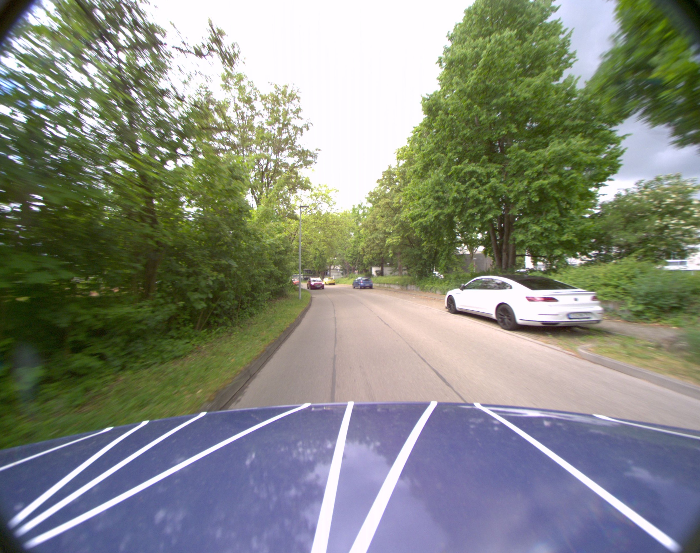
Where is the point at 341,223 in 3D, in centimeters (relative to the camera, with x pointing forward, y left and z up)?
(2608, 103, 592)

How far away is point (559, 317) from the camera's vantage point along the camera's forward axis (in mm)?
5216

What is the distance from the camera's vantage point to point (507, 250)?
14.3 metres

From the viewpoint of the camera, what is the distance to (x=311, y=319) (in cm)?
1015

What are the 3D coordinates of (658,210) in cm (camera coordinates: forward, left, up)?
(938, -1171, 262)

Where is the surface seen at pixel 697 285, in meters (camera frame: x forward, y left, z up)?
(6.15, -8.66, -0.16)

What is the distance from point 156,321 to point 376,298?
566 inches

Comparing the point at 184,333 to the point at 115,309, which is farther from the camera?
the point at 184,333

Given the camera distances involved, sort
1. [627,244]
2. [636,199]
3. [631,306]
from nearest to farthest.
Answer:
[631,306]
[627,244]
[636,199]

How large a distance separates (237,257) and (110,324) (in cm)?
428

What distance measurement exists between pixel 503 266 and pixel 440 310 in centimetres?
693

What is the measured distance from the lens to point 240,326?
7.66 m

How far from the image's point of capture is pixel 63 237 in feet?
10.2

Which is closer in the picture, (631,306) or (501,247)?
(631,306)

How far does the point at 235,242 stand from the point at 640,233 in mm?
14307

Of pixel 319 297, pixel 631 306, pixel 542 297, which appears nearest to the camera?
pixel 542 297

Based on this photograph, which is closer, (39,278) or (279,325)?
(39,278)

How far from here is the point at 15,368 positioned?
314 centimetres

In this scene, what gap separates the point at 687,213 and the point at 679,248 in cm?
131

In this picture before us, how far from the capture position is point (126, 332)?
3909mm

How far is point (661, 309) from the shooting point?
20.0 feet

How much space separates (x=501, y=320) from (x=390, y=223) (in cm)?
1529

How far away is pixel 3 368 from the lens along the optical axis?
11.5 ft
